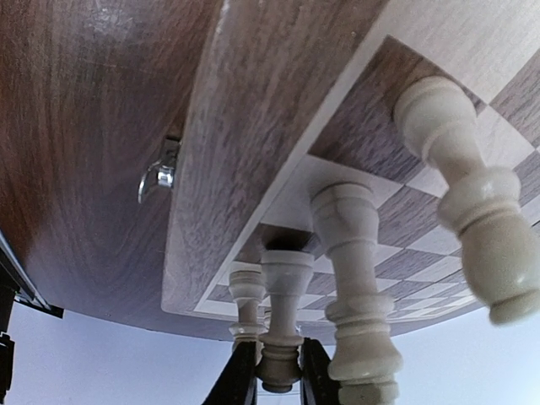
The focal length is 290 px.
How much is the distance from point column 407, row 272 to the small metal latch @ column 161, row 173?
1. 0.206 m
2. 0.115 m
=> 2
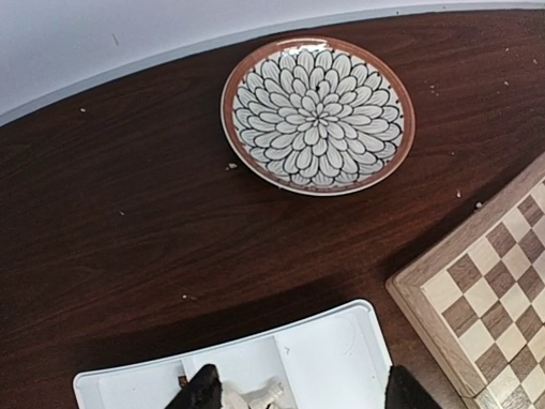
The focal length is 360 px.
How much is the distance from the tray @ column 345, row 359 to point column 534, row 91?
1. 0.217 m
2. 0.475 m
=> 2
